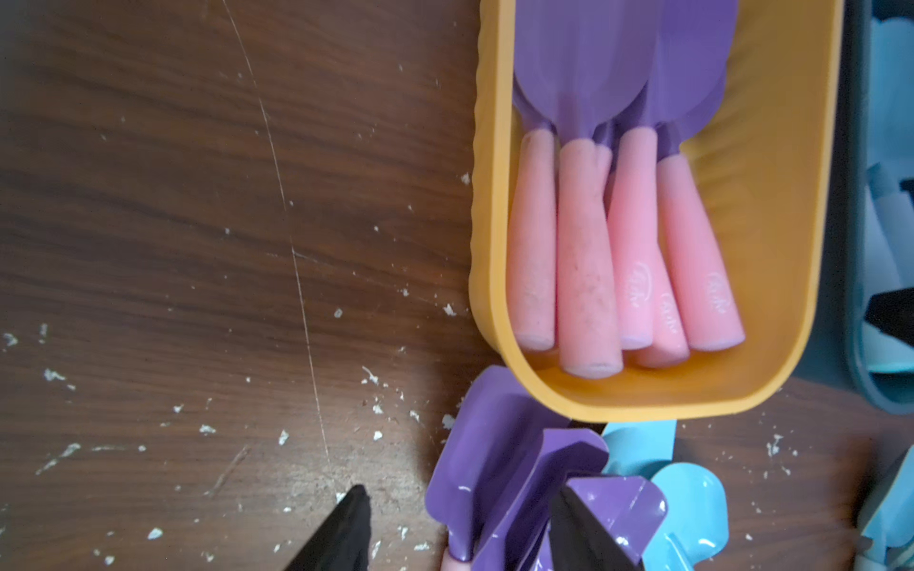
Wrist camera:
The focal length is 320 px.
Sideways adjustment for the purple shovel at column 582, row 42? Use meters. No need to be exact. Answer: Right: 0.06m
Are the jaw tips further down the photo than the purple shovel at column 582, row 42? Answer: Yes
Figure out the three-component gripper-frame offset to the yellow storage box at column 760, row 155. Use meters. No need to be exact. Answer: Right: 0.16m, up: 0.08m, forward: 0.12m
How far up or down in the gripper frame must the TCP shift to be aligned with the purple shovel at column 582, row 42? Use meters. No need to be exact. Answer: Up: 0.12m
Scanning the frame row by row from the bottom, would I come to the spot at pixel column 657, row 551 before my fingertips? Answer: Yes
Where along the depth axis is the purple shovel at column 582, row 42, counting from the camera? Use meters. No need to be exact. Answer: About 0.16m
